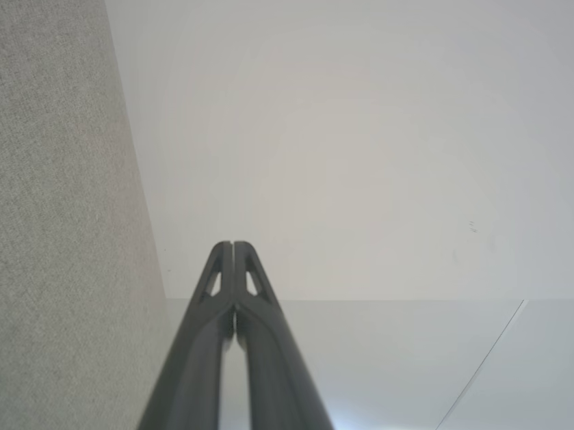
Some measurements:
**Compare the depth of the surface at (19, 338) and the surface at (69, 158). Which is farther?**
surface at (69, 158)

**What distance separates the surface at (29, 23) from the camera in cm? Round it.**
17

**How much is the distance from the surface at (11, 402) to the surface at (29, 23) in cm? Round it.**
22

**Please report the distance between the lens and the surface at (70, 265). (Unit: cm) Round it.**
21

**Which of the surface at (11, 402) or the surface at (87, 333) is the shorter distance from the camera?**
surface at (11, 402)

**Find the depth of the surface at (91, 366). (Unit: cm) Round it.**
24

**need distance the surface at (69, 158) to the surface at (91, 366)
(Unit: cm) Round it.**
16

